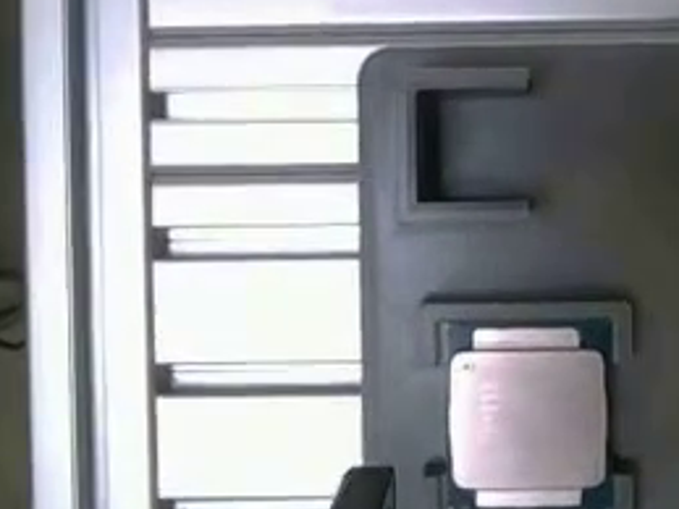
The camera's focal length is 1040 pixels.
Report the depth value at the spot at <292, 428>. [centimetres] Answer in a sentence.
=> It's about 30.8 centimeters away.
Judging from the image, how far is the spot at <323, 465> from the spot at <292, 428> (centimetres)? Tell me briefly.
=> Best guess: 1.4 centimeters.
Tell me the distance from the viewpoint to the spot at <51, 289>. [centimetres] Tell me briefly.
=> Approximately 31.3 centimeters.
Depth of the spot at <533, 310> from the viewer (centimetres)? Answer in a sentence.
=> That's 27.7 centimeters.
